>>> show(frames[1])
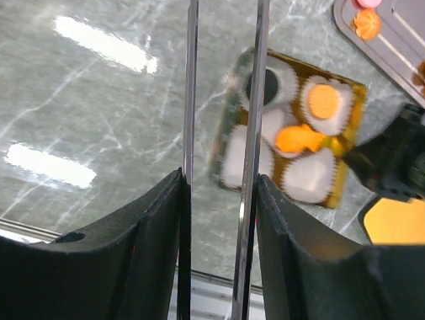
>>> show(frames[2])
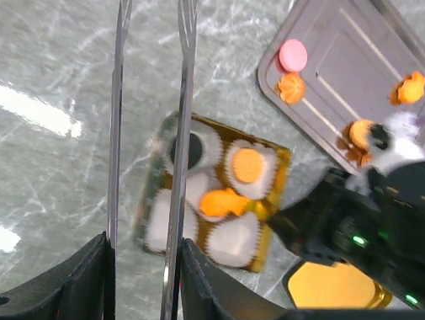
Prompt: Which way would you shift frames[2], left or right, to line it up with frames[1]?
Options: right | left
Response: right

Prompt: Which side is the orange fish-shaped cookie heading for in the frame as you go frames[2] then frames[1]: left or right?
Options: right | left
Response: right

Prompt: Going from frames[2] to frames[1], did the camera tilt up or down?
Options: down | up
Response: down

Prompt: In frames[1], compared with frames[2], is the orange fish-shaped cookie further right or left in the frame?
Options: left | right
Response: right

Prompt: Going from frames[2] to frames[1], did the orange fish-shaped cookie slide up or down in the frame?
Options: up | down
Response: up

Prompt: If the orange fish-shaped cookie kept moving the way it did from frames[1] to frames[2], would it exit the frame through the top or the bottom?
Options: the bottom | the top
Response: the bottom

